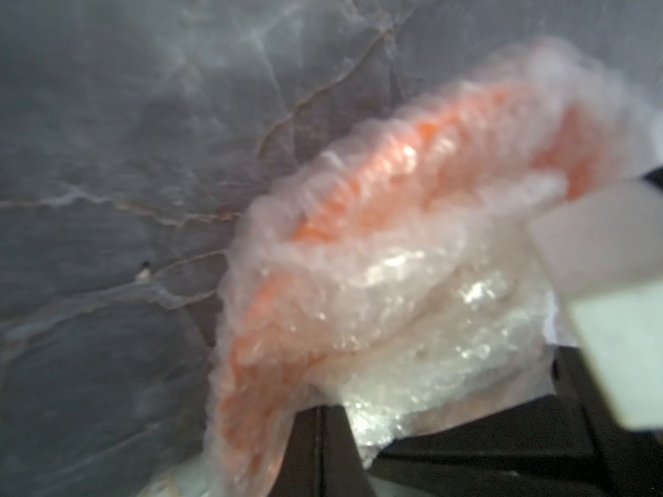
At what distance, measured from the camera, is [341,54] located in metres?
0.067

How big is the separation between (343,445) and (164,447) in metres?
0.049

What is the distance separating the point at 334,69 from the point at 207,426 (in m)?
0.098

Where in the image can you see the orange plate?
[407,172]

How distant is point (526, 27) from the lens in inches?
4.08

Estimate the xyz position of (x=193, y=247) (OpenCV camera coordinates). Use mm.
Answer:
(-32, 0, 62)

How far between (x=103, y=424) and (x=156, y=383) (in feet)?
0.044

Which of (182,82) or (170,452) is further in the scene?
(170,452)

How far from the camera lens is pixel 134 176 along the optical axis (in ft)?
0.167

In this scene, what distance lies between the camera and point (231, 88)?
2.20 inches

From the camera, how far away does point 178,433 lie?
0.245ft

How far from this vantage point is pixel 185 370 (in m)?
0.070

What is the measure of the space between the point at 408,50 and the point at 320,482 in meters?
0.103

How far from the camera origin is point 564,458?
0.270 ft

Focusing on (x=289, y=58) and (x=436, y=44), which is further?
(x=436, y=44)

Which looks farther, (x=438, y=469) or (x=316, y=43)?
(x=438, y=469)

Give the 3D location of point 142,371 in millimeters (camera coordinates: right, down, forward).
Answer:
(-45, 28, 63)

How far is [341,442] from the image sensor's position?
0.229 ft
